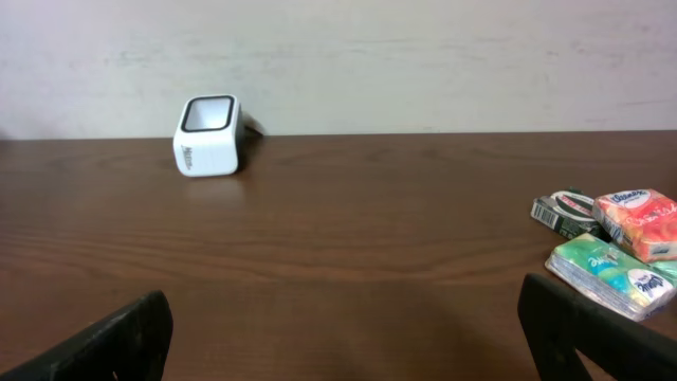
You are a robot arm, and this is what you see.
How far would my fingertips travel in a straight line to get to the packet seen at (609, 276), in inches? Roughly is fine. 11 in
State the distance between the gripper fingertips and the orange-red pack. Give it in inches. Roughly is fine. 14 in
